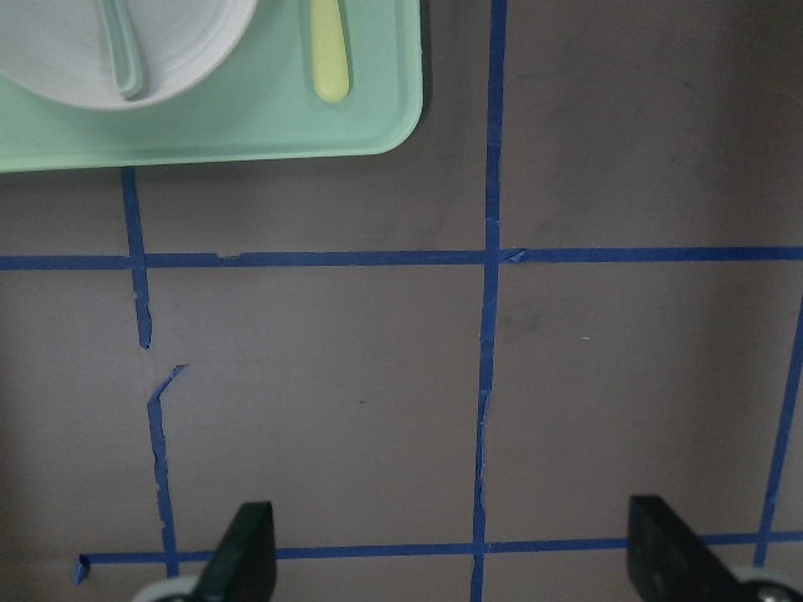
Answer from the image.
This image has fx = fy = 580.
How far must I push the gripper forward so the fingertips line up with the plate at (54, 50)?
It's 8.5 inches.

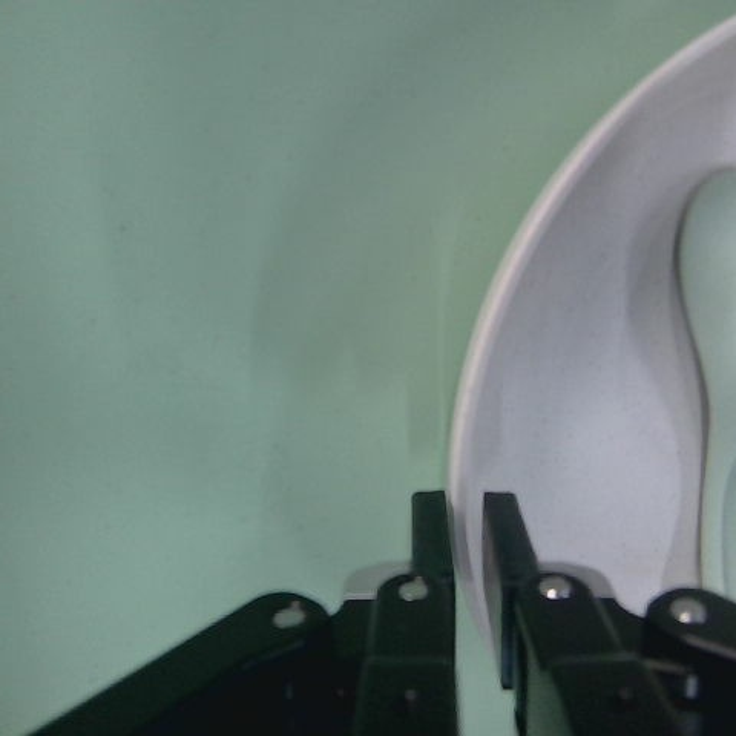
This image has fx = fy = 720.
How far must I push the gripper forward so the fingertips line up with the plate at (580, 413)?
It's 1.4 inches.

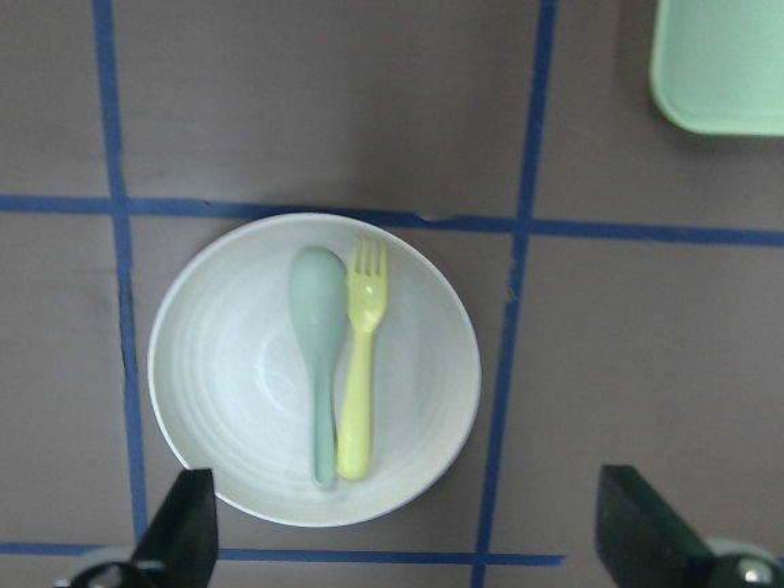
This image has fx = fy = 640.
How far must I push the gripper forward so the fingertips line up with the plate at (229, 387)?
It's 9.3 inches.

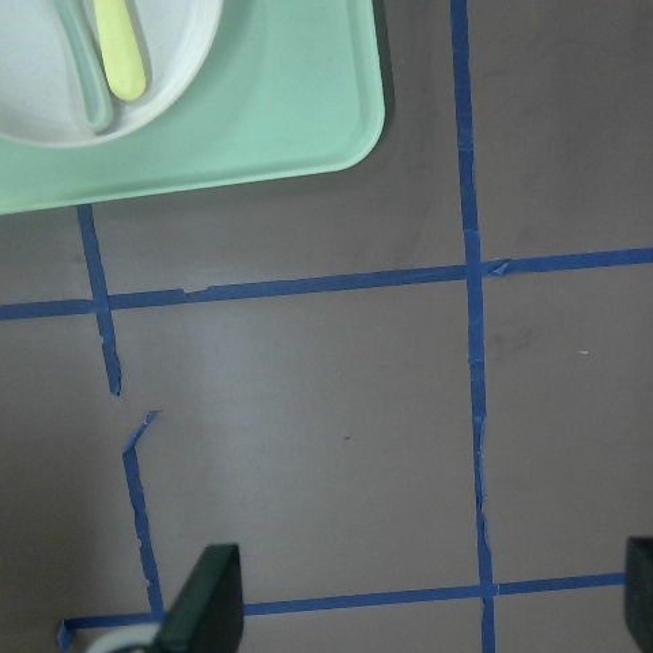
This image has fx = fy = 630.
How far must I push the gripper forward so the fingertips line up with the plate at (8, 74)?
It's 9.1 inches.

